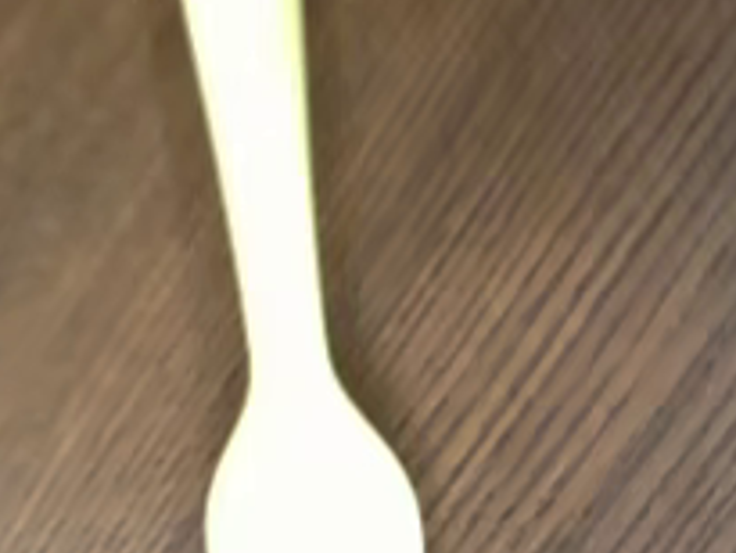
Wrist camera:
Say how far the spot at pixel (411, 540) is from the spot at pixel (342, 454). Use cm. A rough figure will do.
2 cm

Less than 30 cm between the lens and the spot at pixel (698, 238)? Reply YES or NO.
YES

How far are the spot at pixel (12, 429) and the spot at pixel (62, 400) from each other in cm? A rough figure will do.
1 cm

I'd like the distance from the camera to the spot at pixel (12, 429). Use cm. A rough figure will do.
20 cm

